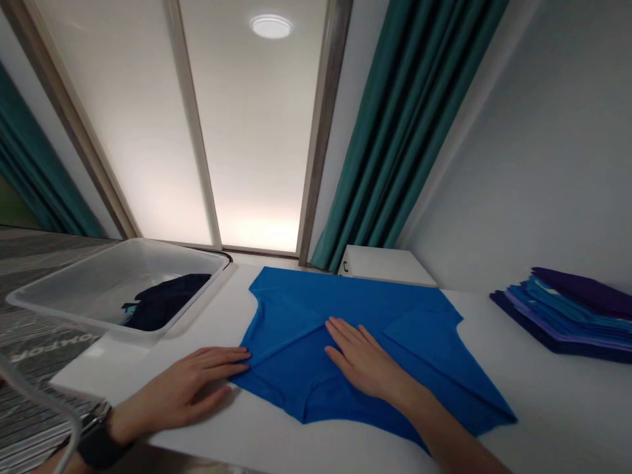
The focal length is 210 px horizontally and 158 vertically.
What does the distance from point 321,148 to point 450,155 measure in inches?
27.06

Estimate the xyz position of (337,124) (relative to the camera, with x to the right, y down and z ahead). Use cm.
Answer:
(10.7, -78.3, 112.2)

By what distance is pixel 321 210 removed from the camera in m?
1.44

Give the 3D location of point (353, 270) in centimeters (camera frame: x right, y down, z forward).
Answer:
(21.0, 25.4, 121.6)

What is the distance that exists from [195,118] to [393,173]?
1.27m

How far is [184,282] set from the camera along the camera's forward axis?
56.1 centimetres

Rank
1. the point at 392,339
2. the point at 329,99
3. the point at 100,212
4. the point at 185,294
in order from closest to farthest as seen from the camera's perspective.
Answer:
the point at 392,339 → the point at 185,294 → the point at 329,99 → the point at 100,212

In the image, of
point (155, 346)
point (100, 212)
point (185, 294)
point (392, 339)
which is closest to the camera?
point (155, 346)

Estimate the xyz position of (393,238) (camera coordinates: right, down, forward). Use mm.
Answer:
(506, 11, 1465)

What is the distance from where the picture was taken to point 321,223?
1.50m

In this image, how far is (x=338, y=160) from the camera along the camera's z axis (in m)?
1.20

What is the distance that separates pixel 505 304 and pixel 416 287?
0.677 feet

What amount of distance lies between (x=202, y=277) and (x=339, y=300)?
0.40 meters

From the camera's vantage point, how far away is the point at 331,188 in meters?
1.30

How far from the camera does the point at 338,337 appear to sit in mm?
377

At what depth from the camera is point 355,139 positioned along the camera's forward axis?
1.09 m

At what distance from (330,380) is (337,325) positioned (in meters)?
0.11

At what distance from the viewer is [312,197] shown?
4.671 ft

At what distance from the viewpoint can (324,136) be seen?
1187mm

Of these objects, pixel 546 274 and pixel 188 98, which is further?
pixel 188 98

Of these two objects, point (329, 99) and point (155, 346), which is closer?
point (155, 346)

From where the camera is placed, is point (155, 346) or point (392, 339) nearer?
point (155, 346)

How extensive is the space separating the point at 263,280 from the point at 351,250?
3.065ft
